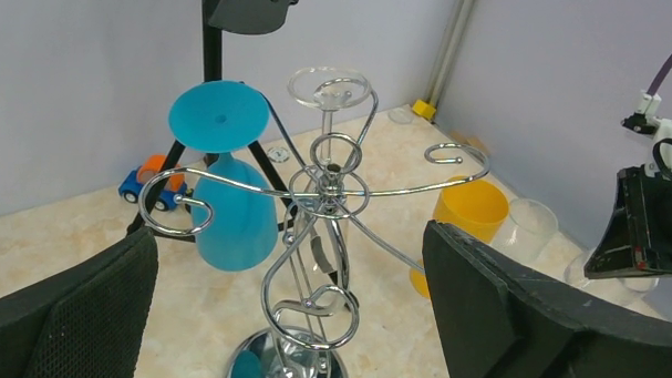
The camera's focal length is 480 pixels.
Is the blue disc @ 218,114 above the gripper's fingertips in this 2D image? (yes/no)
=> Yes.
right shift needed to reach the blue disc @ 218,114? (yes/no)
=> no
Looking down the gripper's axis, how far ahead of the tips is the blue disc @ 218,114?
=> The gripper's remaining advance to be level with the blue disc @ 218,114 is 18.4 centimeters.
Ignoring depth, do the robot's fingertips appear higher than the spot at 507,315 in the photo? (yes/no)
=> Yes.
